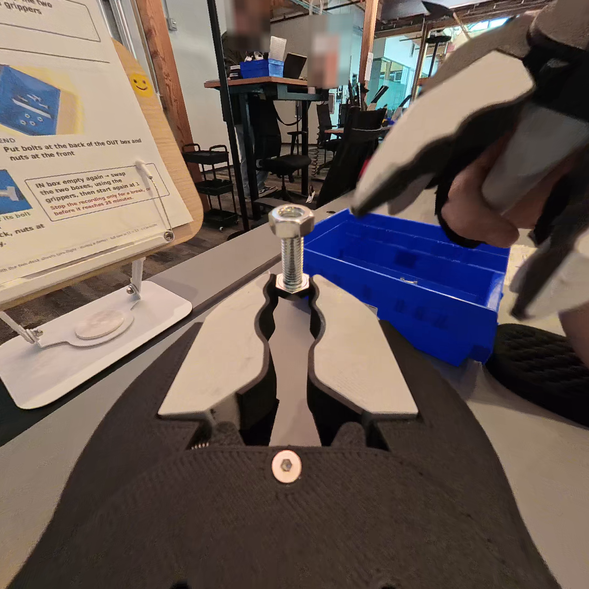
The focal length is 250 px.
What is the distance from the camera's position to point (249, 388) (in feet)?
0.227

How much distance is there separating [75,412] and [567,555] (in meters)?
0.452

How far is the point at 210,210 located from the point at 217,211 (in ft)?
0.314

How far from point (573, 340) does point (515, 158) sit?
0.854 feet

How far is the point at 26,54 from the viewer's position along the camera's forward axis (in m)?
0.225

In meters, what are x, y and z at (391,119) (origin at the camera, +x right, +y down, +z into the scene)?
(1.951, -3.506, 4.951)

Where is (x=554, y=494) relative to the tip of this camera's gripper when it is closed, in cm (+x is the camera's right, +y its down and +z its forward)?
(21.9, 17.8, 6.4)

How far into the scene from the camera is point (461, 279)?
0.432 meters

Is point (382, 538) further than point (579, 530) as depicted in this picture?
No

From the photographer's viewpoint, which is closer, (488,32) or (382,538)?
(382,538)

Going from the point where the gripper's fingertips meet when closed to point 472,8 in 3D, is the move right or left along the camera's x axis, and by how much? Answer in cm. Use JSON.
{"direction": "right", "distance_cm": 315.5}

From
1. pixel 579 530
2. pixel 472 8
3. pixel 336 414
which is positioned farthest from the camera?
pixel 472 8

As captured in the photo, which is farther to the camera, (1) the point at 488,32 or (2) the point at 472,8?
(2) the point at 472,8

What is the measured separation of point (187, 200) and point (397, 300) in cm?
31.4

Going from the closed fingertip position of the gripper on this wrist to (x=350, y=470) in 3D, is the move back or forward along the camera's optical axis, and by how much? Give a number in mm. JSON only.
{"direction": "back", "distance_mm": 94}

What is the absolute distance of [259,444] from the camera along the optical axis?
24.3 centimetres

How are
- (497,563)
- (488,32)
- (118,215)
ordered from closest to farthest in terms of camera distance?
(497,563)
(488,32)
(118,215)

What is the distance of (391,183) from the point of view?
0.093m

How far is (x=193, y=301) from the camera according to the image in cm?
43.3

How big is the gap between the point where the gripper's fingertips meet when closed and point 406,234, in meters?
0.392

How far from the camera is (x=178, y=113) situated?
2.417 metres

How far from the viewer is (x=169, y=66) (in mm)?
2245

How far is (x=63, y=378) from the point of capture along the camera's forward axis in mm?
303

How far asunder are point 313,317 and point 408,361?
3.9cm

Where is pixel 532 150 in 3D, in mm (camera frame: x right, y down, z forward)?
(117, -71, 121)

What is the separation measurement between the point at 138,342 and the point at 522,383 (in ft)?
1.579

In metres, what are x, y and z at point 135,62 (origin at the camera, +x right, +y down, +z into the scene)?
(-0.191, -0.278, 0.296)
